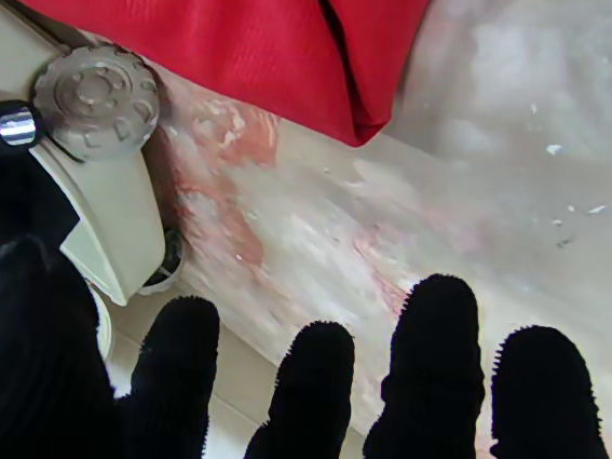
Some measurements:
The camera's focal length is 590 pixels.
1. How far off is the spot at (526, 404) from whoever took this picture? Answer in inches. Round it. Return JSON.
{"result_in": 4}
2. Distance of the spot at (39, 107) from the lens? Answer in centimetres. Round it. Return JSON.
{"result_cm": 26}
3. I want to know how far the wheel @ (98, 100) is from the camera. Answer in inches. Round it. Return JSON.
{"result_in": 10}
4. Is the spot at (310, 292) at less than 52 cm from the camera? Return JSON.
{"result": true}
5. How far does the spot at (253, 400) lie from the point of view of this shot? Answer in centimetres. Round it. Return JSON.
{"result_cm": 51}
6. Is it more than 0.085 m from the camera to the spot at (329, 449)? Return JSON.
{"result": true}
